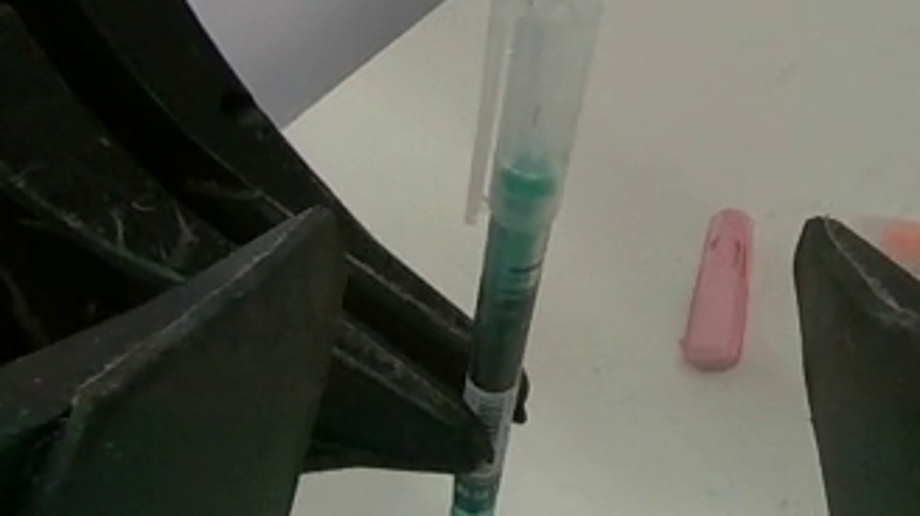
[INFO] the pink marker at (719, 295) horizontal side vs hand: right
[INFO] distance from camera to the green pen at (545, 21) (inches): 5.6
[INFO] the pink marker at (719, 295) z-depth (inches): 20.5
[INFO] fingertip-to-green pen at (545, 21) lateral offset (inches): 0.1 left
